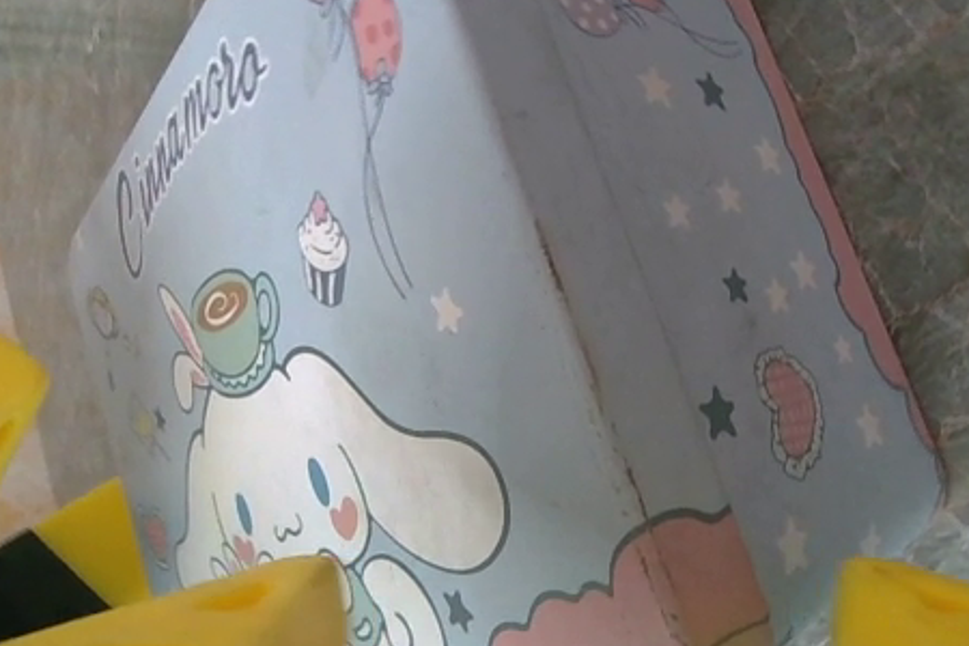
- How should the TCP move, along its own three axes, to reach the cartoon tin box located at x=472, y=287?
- Go 0.6 in to the left, 1.1 in up and 0.9 in forward.
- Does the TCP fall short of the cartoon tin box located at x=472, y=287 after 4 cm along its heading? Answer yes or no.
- No.
